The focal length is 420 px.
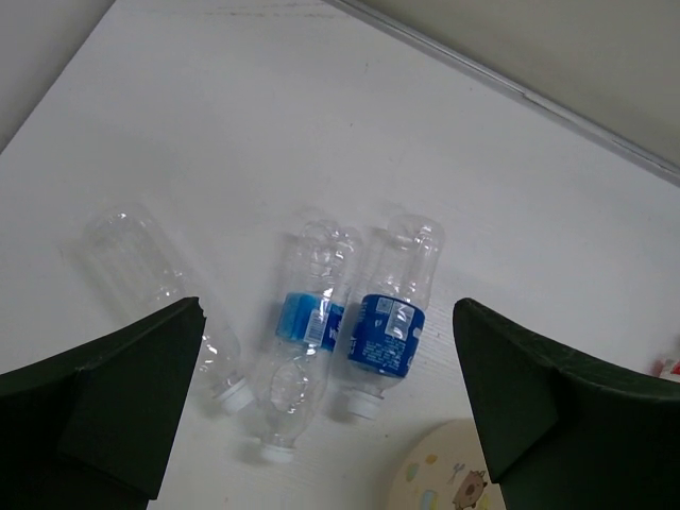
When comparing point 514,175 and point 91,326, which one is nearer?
point 91,326

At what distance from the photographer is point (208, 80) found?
0.472 m

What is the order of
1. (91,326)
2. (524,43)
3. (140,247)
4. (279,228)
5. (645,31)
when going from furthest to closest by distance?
(524,43) → (645,31) → (279,228) → (140,247) → (91,326)

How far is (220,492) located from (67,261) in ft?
0.843

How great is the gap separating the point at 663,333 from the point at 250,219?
21.83 inches

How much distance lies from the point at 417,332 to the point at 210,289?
0.683ft

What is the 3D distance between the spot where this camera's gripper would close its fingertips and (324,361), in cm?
26.8

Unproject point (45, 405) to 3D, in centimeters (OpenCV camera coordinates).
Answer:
(-5.2, 2.5, 7.2)

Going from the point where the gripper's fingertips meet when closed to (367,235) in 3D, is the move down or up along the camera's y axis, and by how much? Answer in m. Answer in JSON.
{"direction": "up", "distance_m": 0.045}

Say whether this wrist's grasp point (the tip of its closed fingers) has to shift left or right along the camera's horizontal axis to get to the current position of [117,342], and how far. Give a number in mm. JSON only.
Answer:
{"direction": "left", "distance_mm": 49}

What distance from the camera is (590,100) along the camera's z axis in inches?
23.89

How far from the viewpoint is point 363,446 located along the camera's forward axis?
0.414m

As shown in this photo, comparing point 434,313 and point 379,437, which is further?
point 434,313

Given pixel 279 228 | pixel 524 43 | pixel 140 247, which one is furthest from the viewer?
pixel 524 43

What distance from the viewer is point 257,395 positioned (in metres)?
0.399

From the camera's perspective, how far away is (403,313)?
398 mm

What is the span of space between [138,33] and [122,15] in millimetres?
28

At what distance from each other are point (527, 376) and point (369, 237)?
1.271 ft

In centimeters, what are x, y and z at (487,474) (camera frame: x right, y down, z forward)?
(9.7, 14.4, 27.8)

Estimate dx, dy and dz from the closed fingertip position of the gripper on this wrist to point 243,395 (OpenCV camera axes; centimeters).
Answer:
(-8.2, 10.3, 21.7)

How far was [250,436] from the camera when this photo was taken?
1.281 ft

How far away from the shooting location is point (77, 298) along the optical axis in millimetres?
383

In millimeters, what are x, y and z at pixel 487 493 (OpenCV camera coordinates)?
(92, 149, 264)

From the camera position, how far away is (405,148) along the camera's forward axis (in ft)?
1.696

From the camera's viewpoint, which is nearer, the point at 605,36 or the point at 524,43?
the point at 605,36

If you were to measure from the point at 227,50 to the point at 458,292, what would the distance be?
0.394 metres

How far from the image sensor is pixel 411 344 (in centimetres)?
39.8
